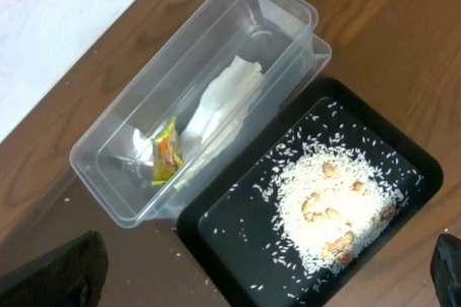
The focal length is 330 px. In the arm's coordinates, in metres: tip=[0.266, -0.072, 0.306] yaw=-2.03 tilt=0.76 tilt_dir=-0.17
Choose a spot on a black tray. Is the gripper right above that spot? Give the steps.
Black tray: at (230, 209)
Going straight down, the gripper lands at: (337, 247)
Offset right in the image ~ -0.132 m
Offset up in the image ~ 0.046 m
Image right, in the arm's axes = (cos(yaw), sin(yaw)) = (cos(-2.03), sin(-2.03)) = (-0.443, -0.896)
Image up, in the arm's axes = (-sin(yaw), cos(yaw)) = (0.896, -0.443)
Move = offset right * image right + offset up * image up = -0.132 * (-0.443, -0.896) + 0.046 * (0.896, -0.443) = (0.100, 0.098) m
New position = tip + move = (0.266, -0.072) + (0.100, 0.098) = (0.366, 0.026) m
Length of the move = sqrt(0.100**2 + 0.098**2) = 0.140 m
Lined up (within 0.02 m)? 0.140 >= 0.02, so no
